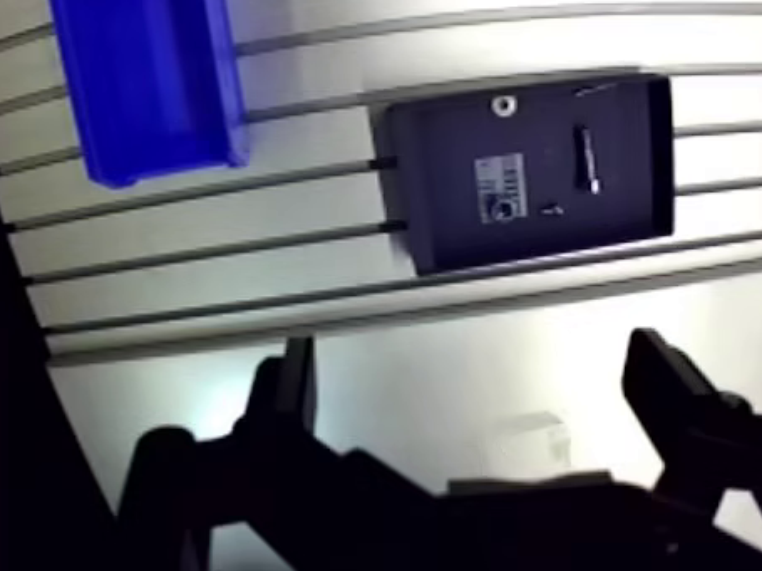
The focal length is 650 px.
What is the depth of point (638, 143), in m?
0.46
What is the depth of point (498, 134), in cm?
45.5
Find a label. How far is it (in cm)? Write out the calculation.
Pixel: (498, 169)
Edges: (498, 156), (505, 221)
Size in pixels = √((505 − 498)² + (221 − 156)²) = 65 px
True size ≈ 4.9 cm
Depth = focal length × true size / size in pixels = 650 × 4.9 / 65 = 49.0 cm
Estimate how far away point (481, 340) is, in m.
0.52
